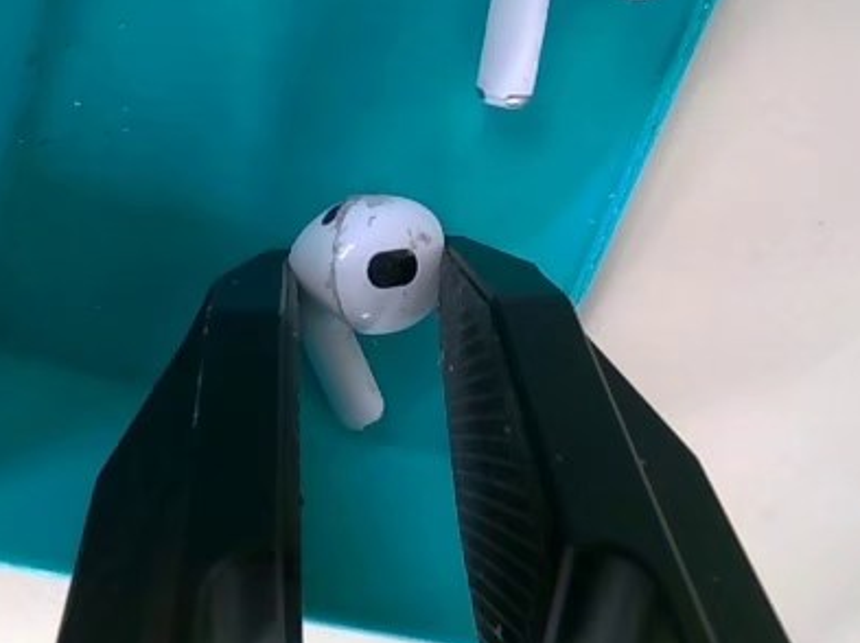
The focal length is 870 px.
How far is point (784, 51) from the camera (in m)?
0.116
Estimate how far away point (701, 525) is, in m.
0.061
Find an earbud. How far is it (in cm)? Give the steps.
Position in the image: (364, 265)
Opposite edges: (291, 269), (406, 327)
Span in pixels = √((406 - 291)² + (327 - 269)²) = 129 px
Real span ≈ 1.5 cm
Depth = focal length × real span / span in pixels = 870 × 1.5 / 129 = 10.1 cm
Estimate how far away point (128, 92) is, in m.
0.106
